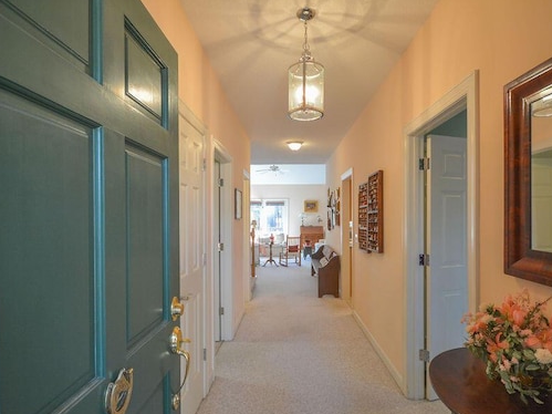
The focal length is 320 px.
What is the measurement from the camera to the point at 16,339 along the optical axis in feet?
1.65

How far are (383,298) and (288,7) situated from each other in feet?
7.98

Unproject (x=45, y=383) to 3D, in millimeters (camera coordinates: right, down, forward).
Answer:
(-403, 310, 558)

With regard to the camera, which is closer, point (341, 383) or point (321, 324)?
point (341, 383)

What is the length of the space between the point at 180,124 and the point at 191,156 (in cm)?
28

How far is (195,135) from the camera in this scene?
221 cm

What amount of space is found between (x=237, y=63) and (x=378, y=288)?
7.84 ft

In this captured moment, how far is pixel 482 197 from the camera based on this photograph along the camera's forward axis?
56.8 inches

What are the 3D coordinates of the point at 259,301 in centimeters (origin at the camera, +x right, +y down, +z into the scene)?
(-26, 153, 507)

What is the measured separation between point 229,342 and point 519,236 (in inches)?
117

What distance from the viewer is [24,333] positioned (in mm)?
520

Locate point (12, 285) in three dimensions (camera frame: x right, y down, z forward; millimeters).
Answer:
(-411, 123, 503)

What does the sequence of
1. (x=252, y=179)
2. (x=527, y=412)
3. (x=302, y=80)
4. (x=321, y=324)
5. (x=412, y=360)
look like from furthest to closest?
(x=252, y=179)
(x=321, y=324)
(x=412, y=360)
(x=302, y=80)
(x=527, y=412)

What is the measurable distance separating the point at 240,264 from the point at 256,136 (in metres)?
1.94

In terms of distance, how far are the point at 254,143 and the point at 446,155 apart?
11.3 ft

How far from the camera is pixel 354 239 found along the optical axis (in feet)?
13.6

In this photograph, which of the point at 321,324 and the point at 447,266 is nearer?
the point at 447,266

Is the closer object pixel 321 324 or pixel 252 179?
pixel 321 324

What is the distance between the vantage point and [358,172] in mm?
3942

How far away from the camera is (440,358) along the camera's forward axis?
1250 millimetres

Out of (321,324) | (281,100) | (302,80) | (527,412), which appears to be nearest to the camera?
(527,412)

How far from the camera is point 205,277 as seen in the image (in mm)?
2394

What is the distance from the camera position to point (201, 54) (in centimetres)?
233
